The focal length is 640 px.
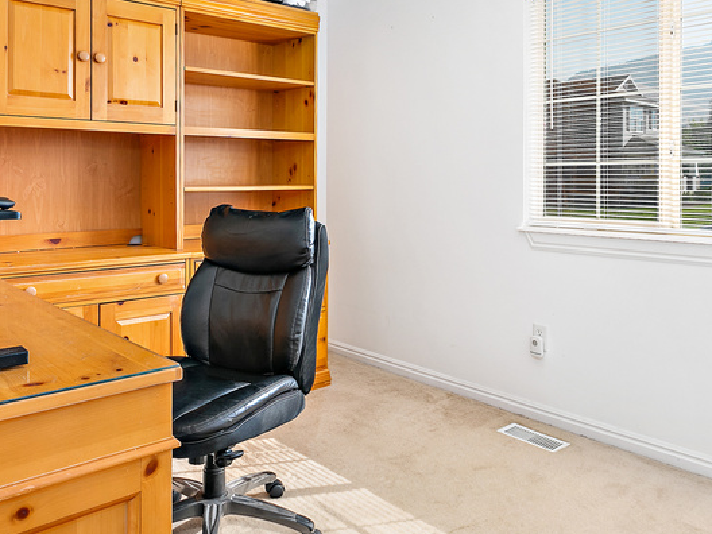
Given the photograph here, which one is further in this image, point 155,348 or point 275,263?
point 155,348

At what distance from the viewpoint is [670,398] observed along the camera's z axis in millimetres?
2761

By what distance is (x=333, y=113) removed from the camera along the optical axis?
420 centimetres

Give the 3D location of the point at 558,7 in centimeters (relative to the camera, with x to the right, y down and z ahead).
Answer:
(98, -126, 302)

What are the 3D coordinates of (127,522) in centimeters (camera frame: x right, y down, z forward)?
(-37, 40, 106)

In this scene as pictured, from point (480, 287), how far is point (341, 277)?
112cm

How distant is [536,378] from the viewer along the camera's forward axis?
3.22 m

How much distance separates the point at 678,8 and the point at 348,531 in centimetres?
242

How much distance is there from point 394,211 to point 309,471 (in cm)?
174

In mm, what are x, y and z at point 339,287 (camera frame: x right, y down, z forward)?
(-115, 125, 4302)

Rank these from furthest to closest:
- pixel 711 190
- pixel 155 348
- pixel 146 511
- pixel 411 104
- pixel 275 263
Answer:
pixel 411 104 → pixel 155 348 → pixel 711 190 → pixel 275 263 → pixel 146 511

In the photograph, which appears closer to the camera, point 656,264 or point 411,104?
point 656,264

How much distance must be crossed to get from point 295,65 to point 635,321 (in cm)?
230

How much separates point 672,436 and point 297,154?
2.37 meters

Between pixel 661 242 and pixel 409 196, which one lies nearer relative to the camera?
pixel 661 242

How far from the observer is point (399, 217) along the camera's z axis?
385cm

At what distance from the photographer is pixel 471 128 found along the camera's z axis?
3.39m

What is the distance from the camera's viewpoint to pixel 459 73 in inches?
134

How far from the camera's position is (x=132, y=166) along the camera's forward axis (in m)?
3.37

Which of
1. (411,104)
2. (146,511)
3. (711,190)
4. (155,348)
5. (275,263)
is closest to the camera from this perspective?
(146,511)

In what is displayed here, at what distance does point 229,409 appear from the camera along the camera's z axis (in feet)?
6.13

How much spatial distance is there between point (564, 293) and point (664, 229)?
54cm

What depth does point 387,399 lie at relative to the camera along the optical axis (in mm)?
3493
